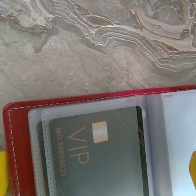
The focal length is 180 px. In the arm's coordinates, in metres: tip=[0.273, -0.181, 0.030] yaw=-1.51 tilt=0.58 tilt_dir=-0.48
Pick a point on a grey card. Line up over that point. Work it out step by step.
Grey card: at (100, 162)
Going straight down, the gripper lands at: (98, 159)
Error right in the picture ≈ 0.002 m
Error up in the picture ≈ -0.002 m
Picture right, in the arm's axes = (cos(yaw), sin(yaw)) = (cos(-1.51), sin(-1.51)) = (0.061, -0.998)
Picture up, in the arm's axes = (-sin(yaw), cos(yaw)) = (0.998, 0.061)
Move = error right × picture right + error up × picture up = 0.002 × (0.061, -0.998) + (-0.002) × (0.998, 0.061) = (-0.002, -0.002) m
New position = tip + move = (0.273, -0.181) + (-0.002, -0.002) = (0.271, -0.183) m
Distance to move = √((-0.002)² + (-0.002)²) = 0.003 m
Lined up before the move (within 0.02 m)? 0.003 < 0.02, so yes
